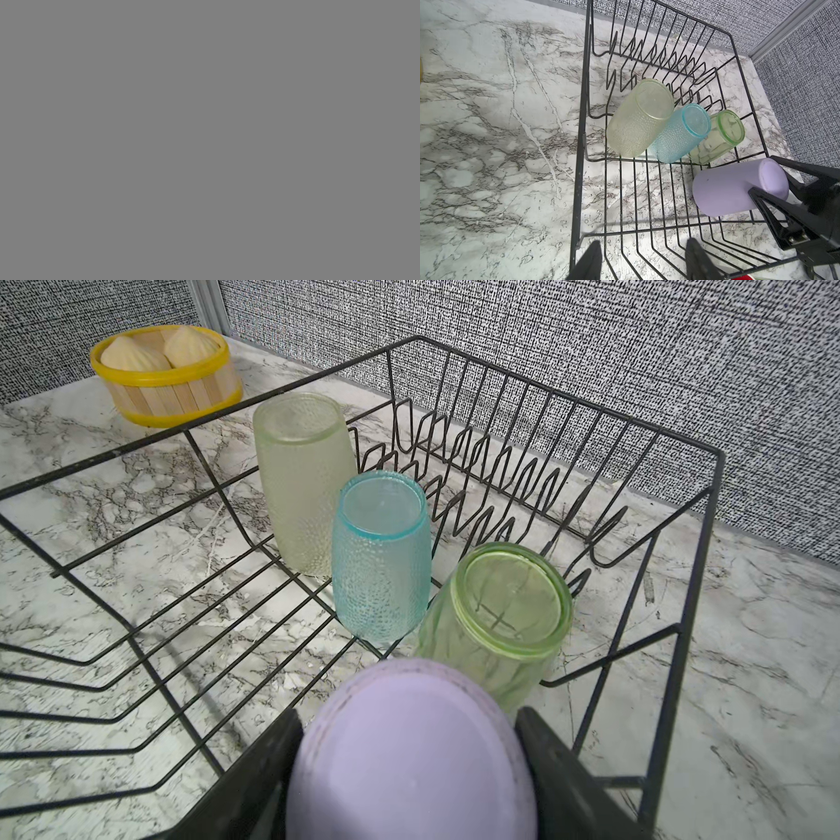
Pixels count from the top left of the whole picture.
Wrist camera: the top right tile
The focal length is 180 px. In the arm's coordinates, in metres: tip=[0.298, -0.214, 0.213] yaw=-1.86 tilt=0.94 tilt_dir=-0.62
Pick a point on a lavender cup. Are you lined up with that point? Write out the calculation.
Lavender cup: at (737, 188)
Spot straight below the gripper: (585, 237)
Offset right in the picture ≈ 0.194 m
Offset up in the picture ≈ 0.061 m
Picture right, in the arm's axes = (cos(yaw), sin(yaw)) = (cos(-1.86), sin(-1.86)) = (-0.285, -0.958)
Picture up, in the arm's axes = (-sin(yaw), cos(yaw)) = (0.958, -0.285)
Move = offset right × picture right + offset up × picture up = 0.194 × (-0.285, -0.958) + 0.061 × (0.958, -0.285) = (0.003, -0.203) m
Target = tip + move = (0.298, -0.214) + (0.003, -0.203) = (0.301, -0.417) m
Distance to move = √(0.003² + (-0.203)²) = 0.203 m
Lined up (within 0.02 m)? 0.203 ≥ 0.02, so no
